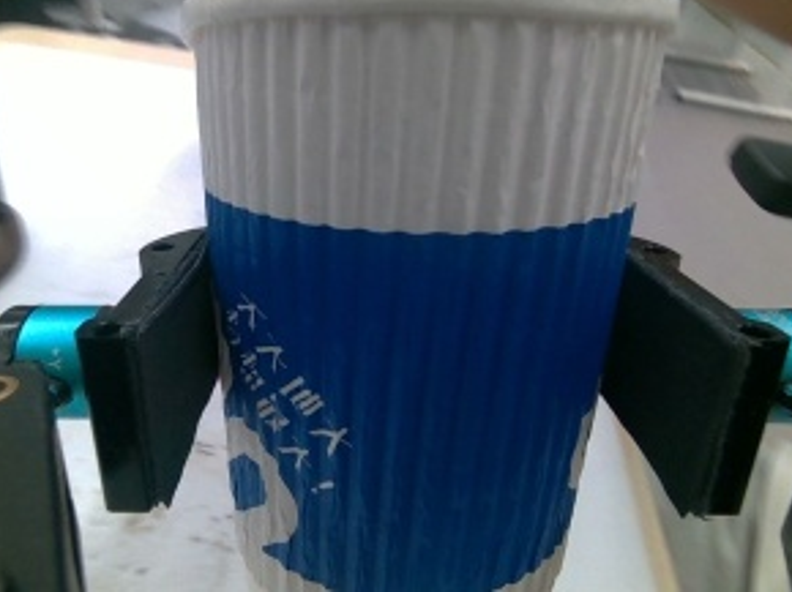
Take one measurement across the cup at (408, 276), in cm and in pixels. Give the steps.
Physical size ≈ 5.5 cm
Opposite edges: (214, 276), (621, 276)
Apparent size = 621 − 214 = 407 px
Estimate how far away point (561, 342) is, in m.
0.074
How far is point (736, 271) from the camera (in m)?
1.601
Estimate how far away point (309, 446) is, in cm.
7.7
